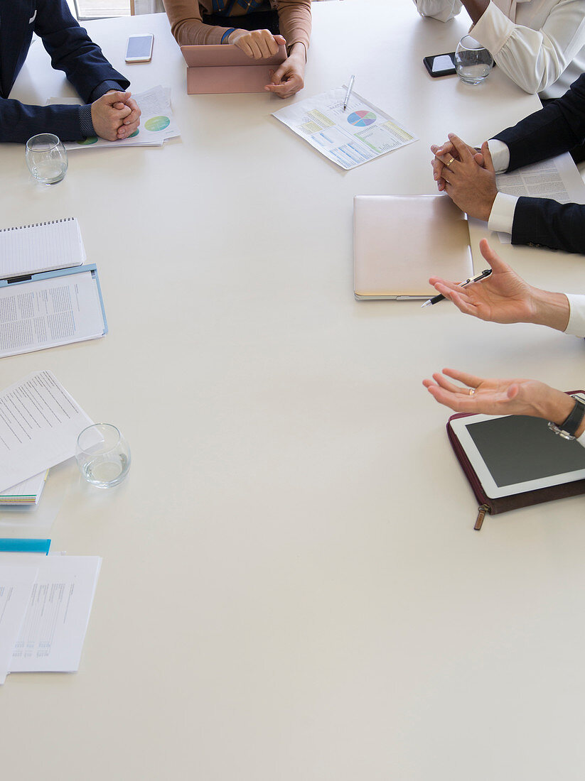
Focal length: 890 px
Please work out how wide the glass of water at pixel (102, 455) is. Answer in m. It's about 0.08 metres across.
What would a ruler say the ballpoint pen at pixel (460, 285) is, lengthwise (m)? It comes to about 0.13 metres.
